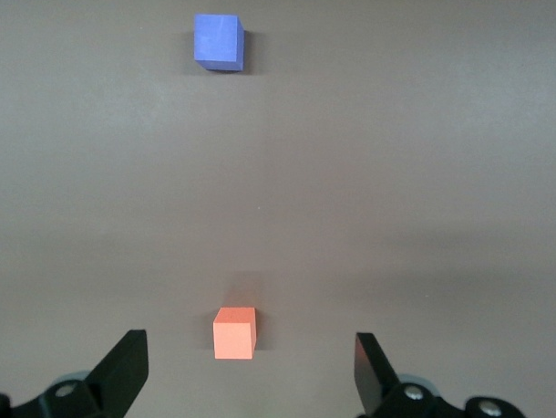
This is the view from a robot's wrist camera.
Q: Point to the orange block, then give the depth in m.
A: 234,331, 0.56 meters
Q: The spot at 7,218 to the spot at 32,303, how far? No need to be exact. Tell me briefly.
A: approx 0.16 meters
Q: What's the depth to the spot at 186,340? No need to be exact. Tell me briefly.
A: Roughly 0.63 meters.
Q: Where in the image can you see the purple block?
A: 219,40
